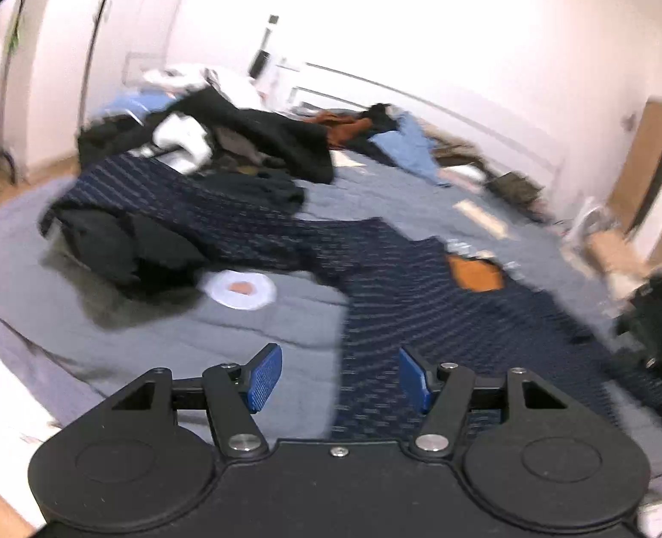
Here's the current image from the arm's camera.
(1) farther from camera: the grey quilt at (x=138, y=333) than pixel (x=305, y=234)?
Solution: nope
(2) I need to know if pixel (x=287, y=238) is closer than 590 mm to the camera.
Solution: yep
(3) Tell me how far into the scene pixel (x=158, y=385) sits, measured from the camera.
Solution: 8.1 cm
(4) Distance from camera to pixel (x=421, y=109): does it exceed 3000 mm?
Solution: nope
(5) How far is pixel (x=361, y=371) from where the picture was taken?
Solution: 28.1 cm
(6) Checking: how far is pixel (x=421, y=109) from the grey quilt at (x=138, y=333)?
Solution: 188.7 cm
